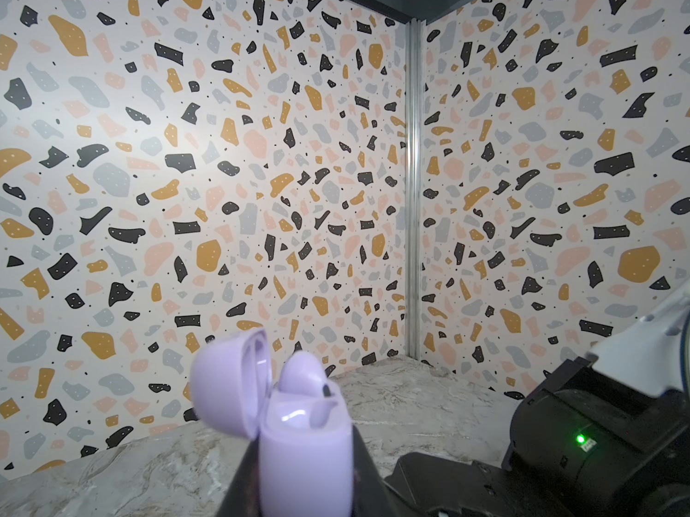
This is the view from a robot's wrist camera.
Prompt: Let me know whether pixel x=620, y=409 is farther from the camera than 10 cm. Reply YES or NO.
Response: YES

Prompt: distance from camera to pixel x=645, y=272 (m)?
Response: 0.664 m

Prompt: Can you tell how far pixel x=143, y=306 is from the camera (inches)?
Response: 22.1 in

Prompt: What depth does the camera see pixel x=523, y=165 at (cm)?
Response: 80.5 cm

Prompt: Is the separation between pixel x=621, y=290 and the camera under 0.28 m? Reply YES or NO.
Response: NO

